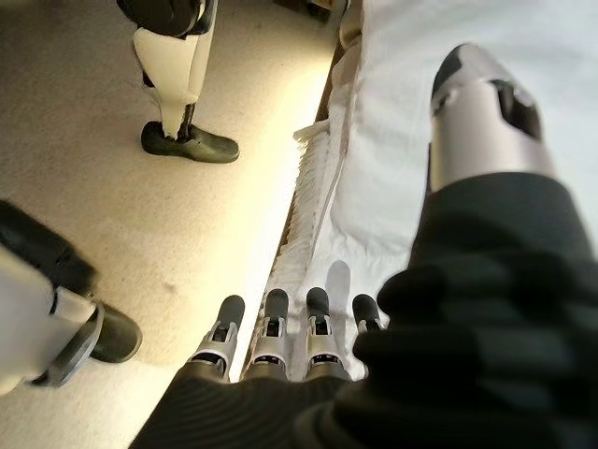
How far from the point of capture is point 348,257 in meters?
0.202

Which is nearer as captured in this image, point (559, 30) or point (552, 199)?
point (552, 199)

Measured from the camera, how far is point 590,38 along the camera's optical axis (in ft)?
0.574

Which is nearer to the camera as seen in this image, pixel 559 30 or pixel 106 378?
pixel 559 30

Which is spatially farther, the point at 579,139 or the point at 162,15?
the point at 162,15

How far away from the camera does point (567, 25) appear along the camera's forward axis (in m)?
0.182

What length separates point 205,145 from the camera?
0.538 m

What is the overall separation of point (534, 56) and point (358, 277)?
0.593 feet

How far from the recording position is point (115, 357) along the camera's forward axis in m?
0.370

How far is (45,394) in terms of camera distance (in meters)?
0.342

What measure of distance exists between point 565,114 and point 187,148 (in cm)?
51.5

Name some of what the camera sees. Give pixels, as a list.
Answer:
- hanging cloth [403,112]

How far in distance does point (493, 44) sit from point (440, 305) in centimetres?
23.1

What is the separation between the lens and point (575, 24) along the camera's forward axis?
18.1cm

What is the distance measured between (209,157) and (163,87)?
0.143 m

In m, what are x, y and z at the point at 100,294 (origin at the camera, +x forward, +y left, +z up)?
(0.406, 0.271, -0.090)

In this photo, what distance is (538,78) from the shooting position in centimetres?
17.8

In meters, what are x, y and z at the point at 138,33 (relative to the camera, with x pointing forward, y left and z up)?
(0.351, 0.189, 0.241)
